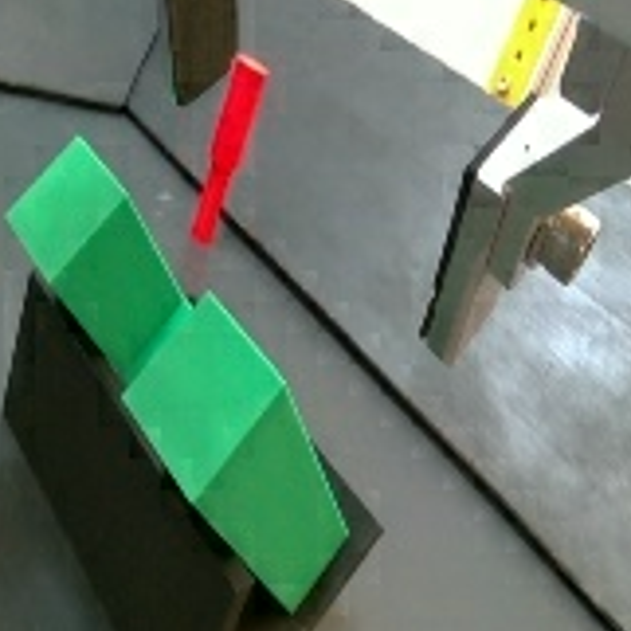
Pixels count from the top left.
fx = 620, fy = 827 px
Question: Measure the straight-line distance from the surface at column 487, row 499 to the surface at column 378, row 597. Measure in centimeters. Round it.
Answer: 13 cm

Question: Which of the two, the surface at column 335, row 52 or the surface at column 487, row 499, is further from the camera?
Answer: the surface at column 335, row 52

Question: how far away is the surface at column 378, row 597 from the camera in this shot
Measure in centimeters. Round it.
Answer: 26 cm

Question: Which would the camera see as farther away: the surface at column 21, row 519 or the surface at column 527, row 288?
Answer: the surface at column 527, row 288

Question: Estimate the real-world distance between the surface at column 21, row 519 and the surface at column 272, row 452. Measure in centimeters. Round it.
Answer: 10 cm

